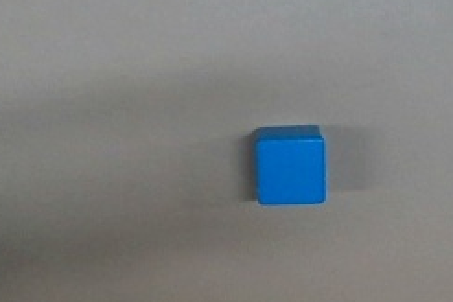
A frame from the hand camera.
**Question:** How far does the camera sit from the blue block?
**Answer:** approx. 51 cm

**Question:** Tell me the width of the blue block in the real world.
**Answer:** approx. 5 cm

